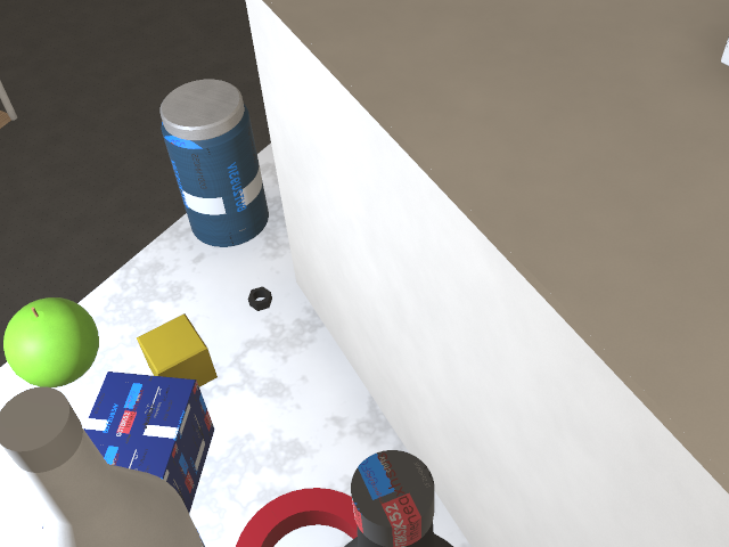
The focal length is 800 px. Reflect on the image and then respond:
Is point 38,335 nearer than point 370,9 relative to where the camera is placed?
No

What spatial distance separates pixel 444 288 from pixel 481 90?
0.107m

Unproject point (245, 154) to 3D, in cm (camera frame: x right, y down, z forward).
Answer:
(-10.8, -10.8, 72.5)

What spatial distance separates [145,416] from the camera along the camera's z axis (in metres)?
0.581

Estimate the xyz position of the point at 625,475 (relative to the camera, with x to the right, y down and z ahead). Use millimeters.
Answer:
(106, 82, 332)

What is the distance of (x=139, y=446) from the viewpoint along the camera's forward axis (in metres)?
0.565

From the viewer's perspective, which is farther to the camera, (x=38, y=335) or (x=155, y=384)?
(x=38, y=335)

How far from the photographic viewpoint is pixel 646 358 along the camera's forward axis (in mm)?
311

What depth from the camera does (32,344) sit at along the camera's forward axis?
0.641m

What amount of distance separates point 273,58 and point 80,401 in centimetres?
34.6

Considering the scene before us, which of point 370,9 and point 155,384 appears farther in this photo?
point 155,384

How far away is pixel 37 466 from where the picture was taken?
1.030ft

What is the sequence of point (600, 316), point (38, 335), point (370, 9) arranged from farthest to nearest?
point (38, 335)
point (370, 9)
point (600, 316)

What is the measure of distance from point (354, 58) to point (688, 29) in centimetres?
18.7

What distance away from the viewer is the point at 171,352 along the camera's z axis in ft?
2.143

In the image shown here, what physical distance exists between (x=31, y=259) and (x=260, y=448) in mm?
1210

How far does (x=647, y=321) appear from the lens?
12.71 inches

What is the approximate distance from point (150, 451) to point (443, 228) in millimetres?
292

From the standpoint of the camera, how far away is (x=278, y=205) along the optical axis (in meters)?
0.831

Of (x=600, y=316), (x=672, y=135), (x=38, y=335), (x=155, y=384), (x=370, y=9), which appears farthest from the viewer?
(x=38, y=335)

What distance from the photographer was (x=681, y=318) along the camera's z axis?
1.060 feet

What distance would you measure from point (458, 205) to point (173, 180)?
1.523 metres

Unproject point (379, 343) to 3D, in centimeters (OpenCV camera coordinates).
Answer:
(1.1, 5.1, 58.3)
